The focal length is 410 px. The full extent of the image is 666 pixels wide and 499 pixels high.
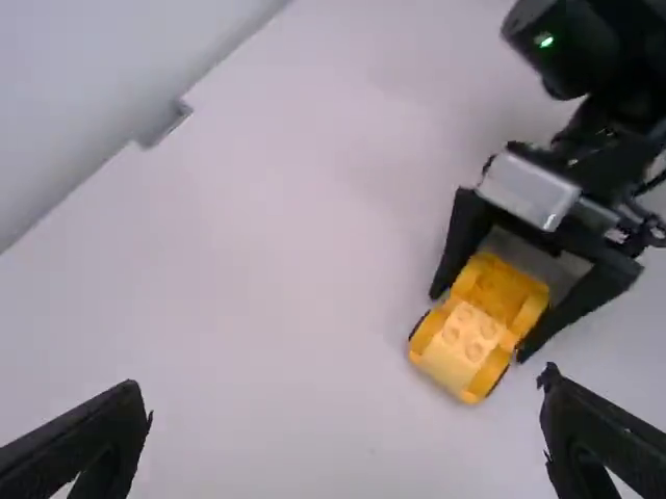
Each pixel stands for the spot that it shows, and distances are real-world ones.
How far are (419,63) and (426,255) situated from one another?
0.697ft

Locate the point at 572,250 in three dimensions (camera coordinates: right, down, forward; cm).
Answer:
(13.5, -0.2, 23.7)

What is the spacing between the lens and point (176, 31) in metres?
0.421

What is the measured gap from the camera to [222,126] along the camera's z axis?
1.331 feet

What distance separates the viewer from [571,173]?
0.188m

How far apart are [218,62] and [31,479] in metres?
0.495

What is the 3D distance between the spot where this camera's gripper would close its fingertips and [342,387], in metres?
0.191

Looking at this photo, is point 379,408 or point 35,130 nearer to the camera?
point 379,408

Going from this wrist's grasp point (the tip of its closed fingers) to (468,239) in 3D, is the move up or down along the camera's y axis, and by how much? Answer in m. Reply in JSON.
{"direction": "up", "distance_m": 0.044}

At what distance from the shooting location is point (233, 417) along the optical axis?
279 millimetres

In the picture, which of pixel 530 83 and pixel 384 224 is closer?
pixel 384 224

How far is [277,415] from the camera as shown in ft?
0.904

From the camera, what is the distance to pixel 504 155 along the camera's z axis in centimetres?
20.1

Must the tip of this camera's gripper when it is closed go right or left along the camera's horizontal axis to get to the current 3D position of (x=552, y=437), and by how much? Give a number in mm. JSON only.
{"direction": "right", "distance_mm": 47}

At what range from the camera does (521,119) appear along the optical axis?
0.355m

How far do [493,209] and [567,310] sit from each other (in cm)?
7.5

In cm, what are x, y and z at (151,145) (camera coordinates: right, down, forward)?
(-19.3, -11.0, 40.9)

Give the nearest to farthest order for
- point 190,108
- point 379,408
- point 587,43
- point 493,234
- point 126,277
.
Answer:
point 587,43 < point 379,408 < point 493,234 < point 126,277 < point 190,108

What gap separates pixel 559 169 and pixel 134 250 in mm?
330

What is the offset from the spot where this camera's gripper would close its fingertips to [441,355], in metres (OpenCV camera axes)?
(0.060, 0.028, 0.153)

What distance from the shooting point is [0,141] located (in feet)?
1.174

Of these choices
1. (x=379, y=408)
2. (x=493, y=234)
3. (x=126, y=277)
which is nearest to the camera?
(x=379, y=408)

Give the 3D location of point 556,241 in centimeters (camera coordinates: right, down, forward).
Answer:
(12.8, -0.7, 24.2)

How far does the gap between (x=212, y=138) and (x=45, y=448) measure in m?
0.375

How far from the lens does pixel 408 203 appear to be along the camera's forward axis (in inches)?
13.12

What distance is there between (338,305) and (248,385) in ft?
0.282

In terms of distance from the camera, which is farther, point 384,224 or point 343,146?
point 343,146
